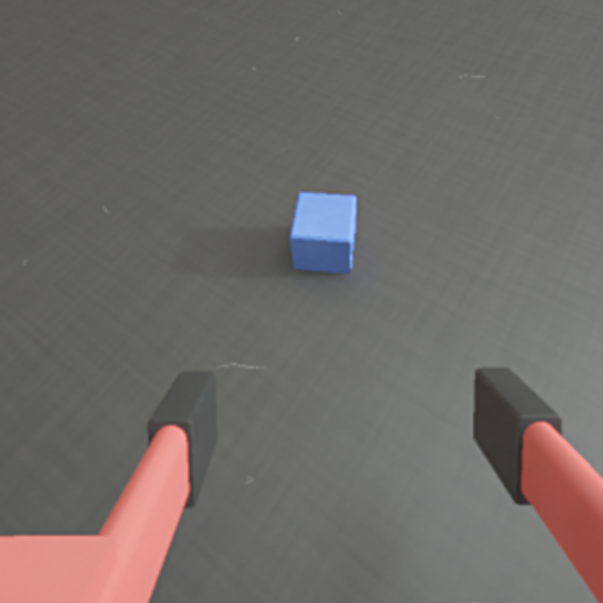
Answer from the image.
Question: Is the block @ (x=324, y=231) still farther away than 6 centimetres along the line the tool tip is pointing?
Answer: Yes.

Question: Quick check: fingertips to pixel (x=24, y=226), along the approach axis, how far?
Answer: Ignoring sideways offset, pixel (x=24, y=226) is ahead of the fingertips along the gripper's axis by 20.6 centimetres.

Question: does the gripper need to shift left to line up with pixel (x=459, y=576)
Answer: No.

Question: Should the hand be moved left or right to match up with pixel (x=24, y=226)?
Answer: Pixel (x=24, y=226) is positioned to the gripper's left.

